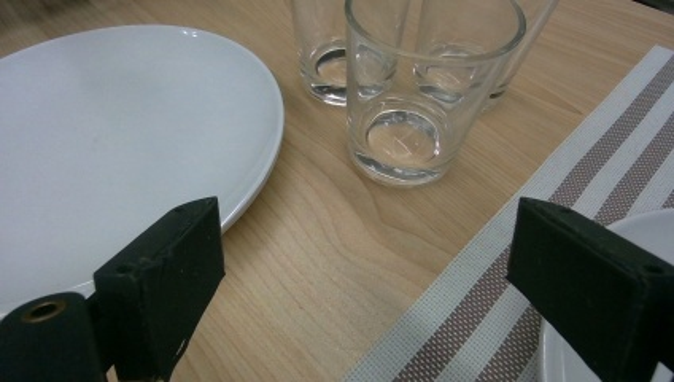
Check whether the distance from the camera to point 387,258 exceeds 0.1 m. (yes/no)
yes
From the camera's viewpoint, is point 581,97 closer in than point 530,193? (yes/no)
no
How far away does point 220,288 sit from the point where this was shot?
Close to 0.158 m.
